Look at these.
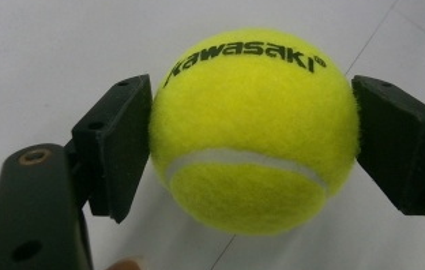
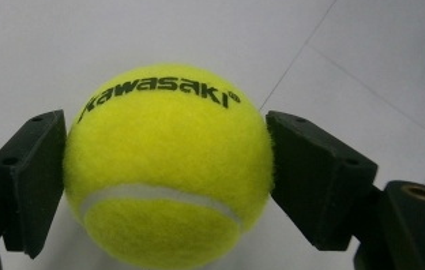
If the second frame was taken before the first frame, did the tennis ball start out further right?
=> no
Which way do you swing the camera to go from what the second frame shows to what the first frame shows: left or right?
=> left
